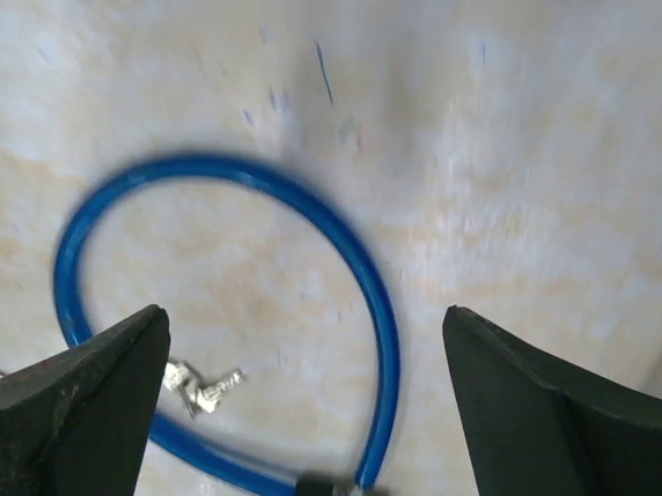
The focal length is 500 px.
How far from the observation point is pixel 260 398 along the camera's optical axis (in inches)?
11.33

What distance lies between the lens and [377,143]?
0.22m

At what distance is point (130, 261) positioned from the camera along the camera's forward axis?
0.838 ft

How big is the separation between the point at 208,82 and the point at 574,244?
184 millimetres

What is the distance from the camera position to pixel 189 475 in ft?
1.05

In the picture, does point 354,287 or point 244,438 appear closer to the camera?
point 354,287

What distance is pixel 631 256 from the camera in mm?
238

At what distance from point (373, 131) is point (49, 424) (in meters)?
0.17

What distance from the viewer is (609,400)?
0.08 m

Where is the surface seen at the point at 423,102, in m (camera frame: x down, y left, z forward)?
(-0.062, -0.039, 0.214)

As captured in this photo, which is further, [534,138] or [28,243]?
[28,243]

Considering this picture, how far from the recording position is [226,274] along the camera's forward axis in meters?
0.26

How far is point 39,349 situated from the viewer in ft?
0.93

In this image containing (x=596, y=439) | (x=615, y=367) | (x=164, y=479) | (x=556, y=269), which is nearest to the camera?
(x=596, y=439)

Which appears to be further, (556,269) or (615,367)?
(615,367)

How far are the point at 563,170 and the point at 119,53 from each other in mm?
201

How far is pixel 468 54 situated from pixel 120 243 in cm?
18.6

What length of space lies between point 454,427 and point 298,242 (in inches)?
5.67

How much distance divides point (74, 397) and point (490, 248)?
197 mm

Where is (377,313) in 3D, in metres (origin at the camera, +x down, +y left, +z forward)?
(0.033, -0.023, 0.251)

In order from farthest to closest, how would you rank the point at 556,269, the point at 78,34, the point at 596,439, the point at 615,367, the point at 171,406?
the point at 171,406
the point at 615,367
the point at 556,269
the point at 78,34
the point at 596,439

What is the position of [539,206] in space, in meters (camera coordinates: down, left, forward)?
(-0.019, -0.096, 0.231)

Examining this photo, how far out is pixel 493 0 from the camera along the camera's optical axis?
197 millimetres
